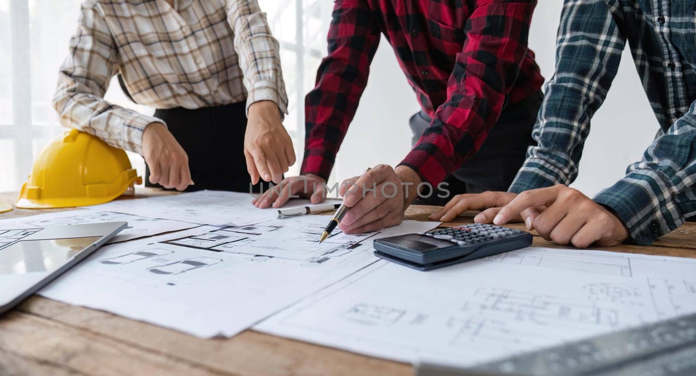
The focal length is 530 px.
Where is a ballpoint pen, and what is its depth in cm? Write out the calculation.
Pixel: (337, 217)
Edge pixels: (321, 242), (369, 168)
Apparent size = √((369 - 321)² + (242 - 168)²) = 88 px
Physical size ≈ 12.7 cm
Depth = focal length × physical size / apparent size = 530 × 12.7 / 88 = 76.5 cm
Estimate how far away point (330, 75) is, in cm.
133.6
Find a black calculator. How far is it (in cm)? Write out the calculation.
Pixel: (450, 245)
Edge pixels: (375, 254), (531, 237)
Apparent size = √((531 - 375)² + (254 - 237)²) = 157 px
Physical size ≈ 18.4 cm
Depth = focal length × physical size / apparent size = 530 × 18.4 / 157 = 62.1 cm
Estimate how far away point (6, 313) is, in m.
0.48
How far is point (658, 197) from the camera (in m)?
0.74
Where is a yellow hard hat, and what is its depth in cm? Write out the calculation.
Pixel: (77, 174)
Edge pixels: (21, 188), (128, 162)
Apparent size = √((128 - 21)² + (188 - 162)²) = 110 px
Physical size ≈ 24.5 cm
Depth = focal length × physical size / apparent size = 530 × 24.5 / 110 = 118.0 cm
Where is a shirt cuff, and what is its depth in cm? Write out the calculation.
Pixel: (642, 205)
Edge pixels: (615, 183), (673, 229)
Apparent size = √((673 - 615)² + (229 - 183)²) = 74 px
Physical size ≈ 10.2 cm
Depth = focal length × physical size / apparent size = 530 × 10.2 / 74 = 73.1 cm
